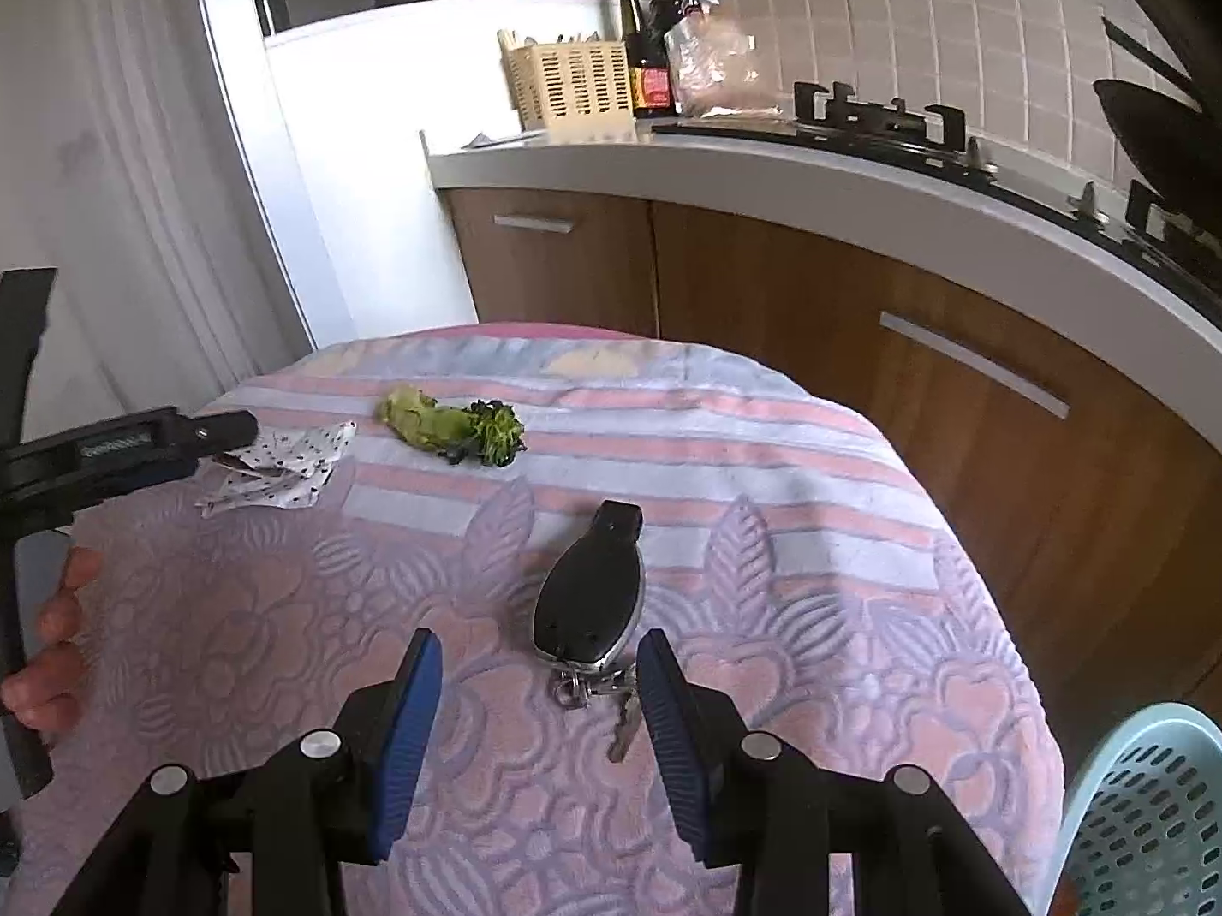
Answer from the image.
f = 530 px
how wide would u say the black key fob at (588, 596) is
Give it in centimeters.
3.5 centimeters
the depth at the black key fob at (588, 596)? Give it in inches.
7.3 inches
